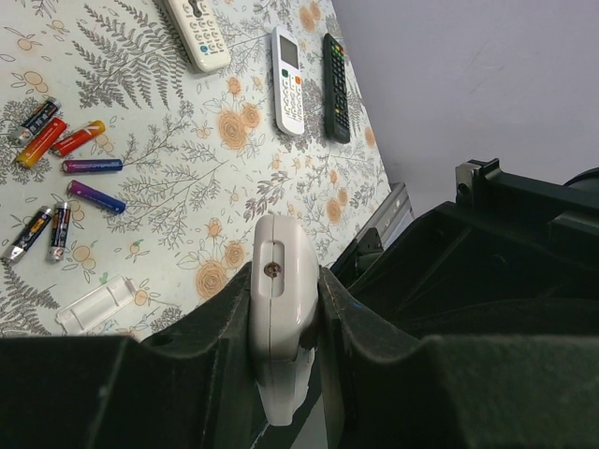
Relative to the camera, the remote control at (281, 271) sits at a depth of 4.2 inches.
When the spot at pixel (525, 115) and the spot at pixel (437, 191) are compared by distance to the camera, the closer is the spot at pixel (525, 115).
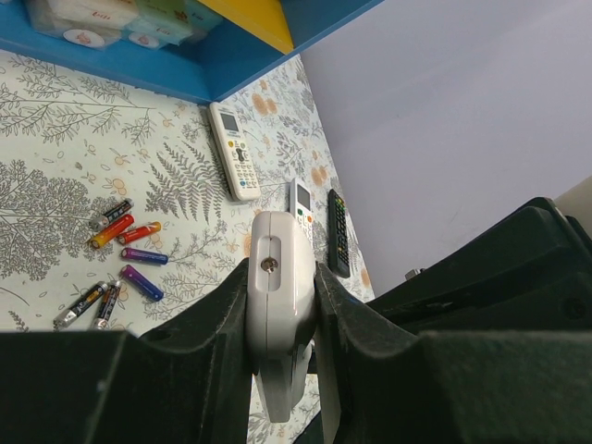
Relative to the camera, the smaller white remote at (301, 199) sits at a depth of 23.0 inches.
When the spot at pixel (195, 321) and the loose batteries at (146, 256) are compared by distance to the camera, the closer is the spot at pixel (195, 321).
